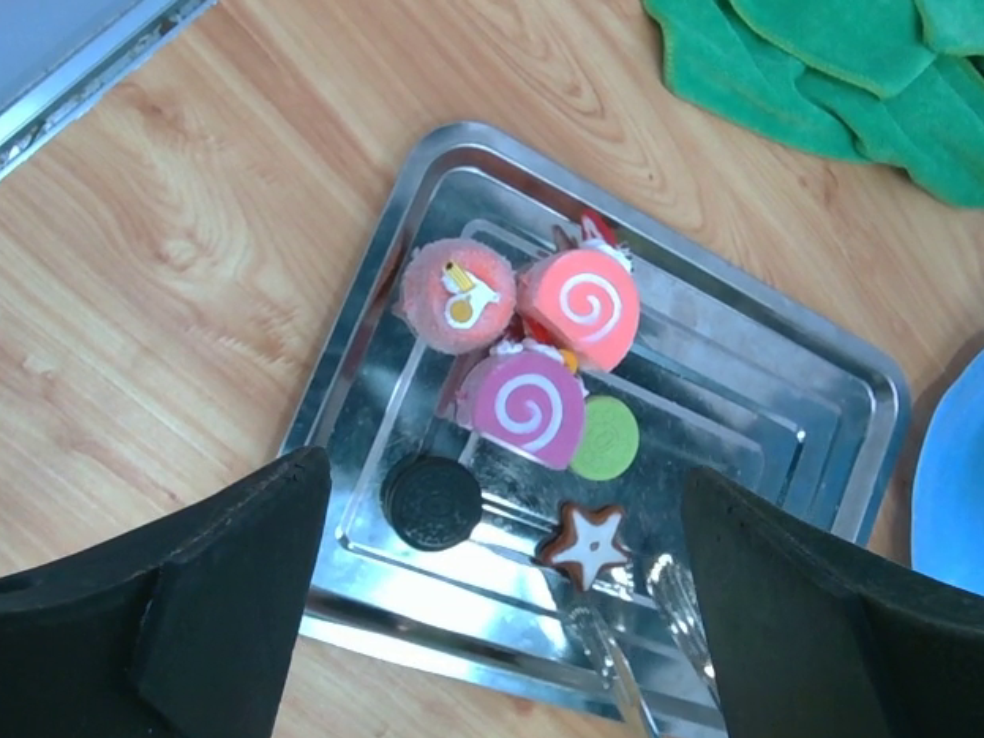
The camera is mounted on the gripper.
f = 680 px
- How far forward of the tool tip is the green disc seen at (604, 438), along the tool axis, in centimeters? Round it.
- 13 cm.
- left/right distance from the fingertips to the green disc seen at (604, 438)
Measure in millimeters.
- Right: 50 mm.
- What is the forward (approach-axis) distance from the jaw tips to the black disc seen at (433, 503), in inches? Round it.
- 3 in.
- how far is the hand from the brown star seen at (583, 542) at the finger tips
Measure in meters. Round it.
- 0.22 m.
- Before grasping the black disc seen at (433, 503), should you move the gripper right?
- No.
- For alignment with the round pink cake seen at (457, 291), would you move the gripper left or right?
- Left.
